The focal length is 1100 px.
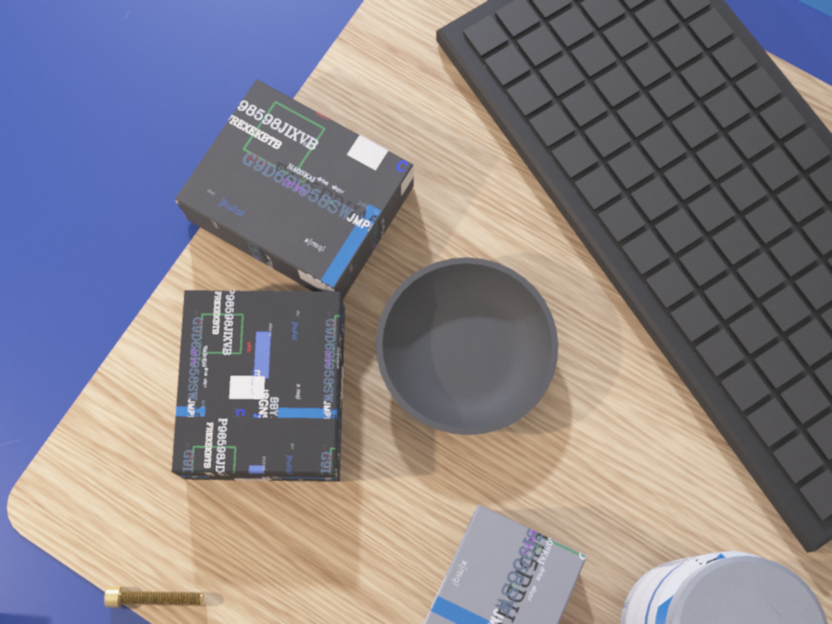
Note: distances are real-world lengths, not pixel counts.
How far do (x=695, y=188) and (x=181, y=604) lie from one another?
0.988 ft

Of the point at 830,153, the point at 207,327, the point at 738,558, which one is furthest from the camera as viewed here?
the point at 830,153

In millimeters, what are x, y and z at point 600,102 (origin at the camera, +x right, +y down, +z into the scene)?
(89, -101, 530)

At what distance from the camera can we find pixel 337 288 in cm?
49.8

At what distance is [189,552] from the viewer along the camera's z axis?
0.492 metres

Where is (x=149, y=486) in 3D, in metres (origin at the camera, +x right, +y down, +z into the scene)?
(-0.121, 0.079, 0.499)

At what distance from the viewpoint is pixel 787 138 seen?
1.734 feet

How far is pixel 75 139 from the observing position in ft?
1.789

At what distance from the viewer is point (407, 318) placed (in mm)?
511

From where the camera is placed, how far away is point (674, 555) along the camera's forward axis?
491 millimetres

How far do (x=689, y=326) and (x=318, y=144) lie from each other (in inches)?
7.48

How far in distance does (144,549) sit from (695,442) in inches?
9.99

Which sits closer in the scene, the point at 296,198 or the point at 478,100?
the point at 296,198

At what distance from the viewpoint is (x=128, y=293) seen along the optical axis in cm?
52.5

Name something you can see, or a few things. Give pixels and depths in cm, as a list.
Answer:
- bolt (149, 597): 48.0 cm

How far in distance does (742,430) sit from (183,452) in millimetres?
246

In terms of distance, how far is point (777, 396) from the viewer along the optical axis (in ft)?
1.627

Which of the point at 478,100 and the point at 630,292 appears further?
the point at 478,100
